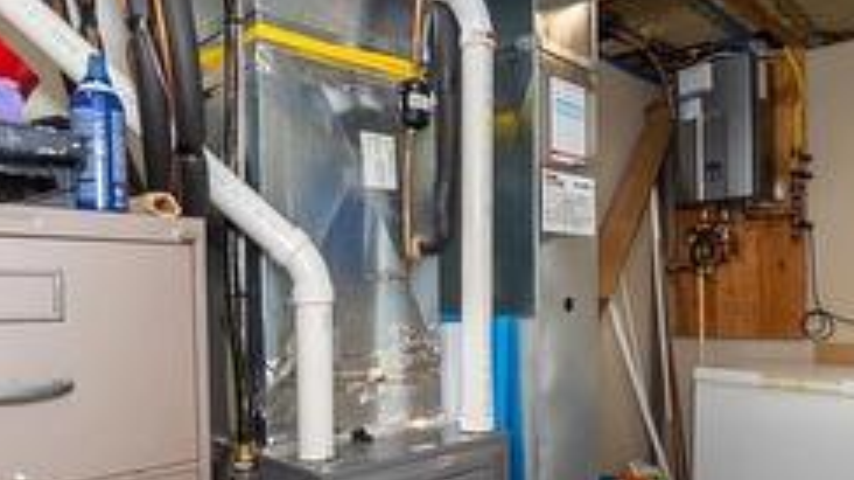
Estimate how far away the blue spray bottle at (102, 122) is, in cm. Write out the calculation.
Endpoints: (95, 52), (101, 210)
True size ≈ 25.0 cm
Size in pixels = sqrt((101 - 95)^2 + (210 - 52)^2) = 158 px
Focal length ≈ 720 px
Distance = focal length * true size / size in pixels = 720 * 25.0 / 158 = 113.9 cm
